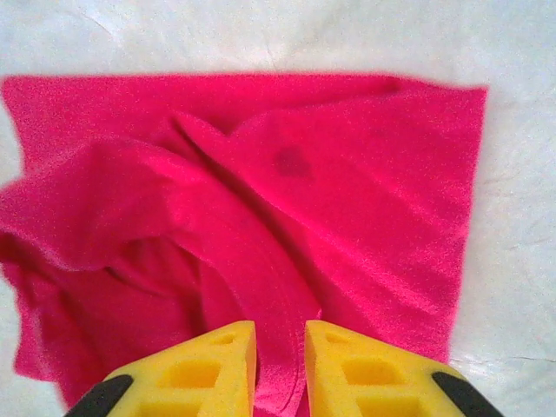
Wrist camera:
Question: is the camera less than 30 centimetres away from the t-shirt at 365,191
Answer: Yes

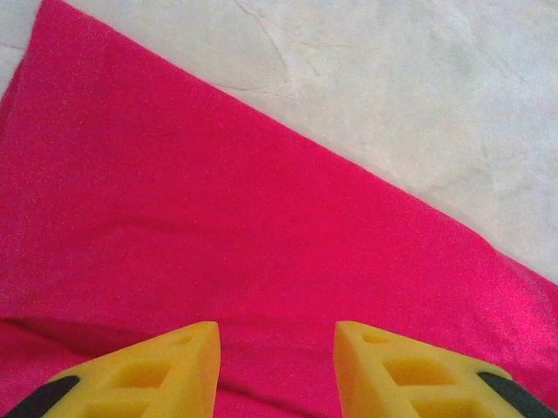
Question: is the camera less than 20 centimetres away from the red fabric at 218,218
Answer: Yes

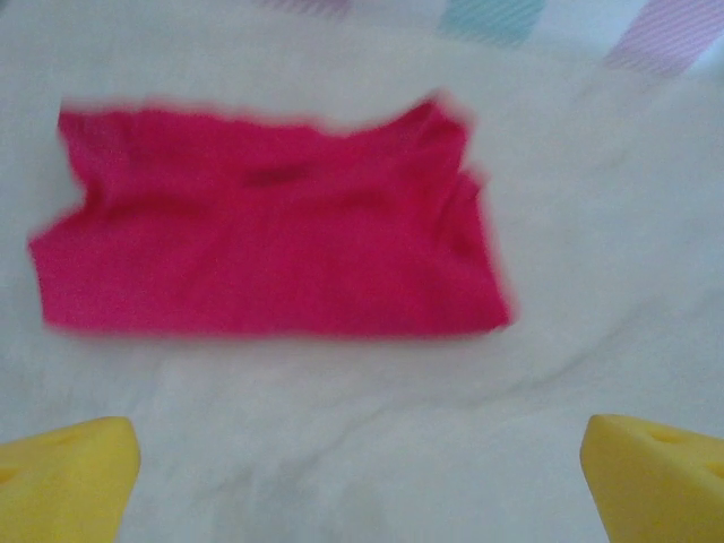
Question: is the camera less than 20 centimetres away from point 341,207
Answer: No

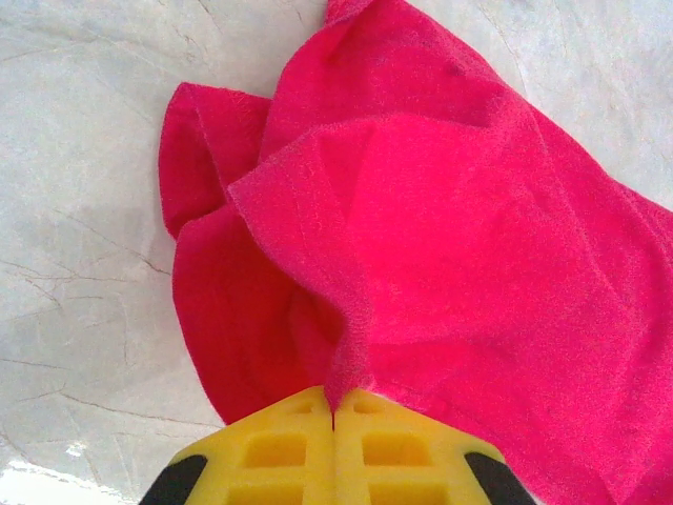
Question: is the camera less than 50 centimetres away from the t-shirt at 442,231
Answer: Yes

